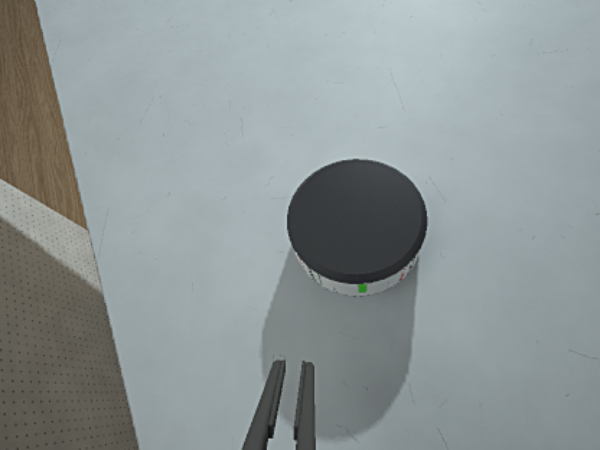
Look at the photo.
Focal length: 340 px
Does the camera see the can at 356,227 from a shorter distance than pixel 368,131?
A: Yes B: No
=> A: Yes
between pixel 72,261 and pixel 568,421 which is further from camera
A: pixel 72,261 B: pixel 568,421
=> A: pixel 72,261
Quick one: depth of pixel 400,189?
A: 11.4 centimetres B: 20.1 centimetres
=> B: 20.1 centimetres
what depth is pixel 586,243 at
A: 42.7 centimetres B: 20.2 centimetres
=> B: 20.2 centimetres
In terms of distance from the camera, does pixel 188,387 exceed pixel 136,173?
A: No B: Yes
=> A: No
How far apart, point to point, are pixel 400,189 and the can at 356,227?
A: 1.9 centimetres B: 1.0 centimetres C: 3.6 centimetres D: 7.0 centimetres
=> C: 3.6 centimetres
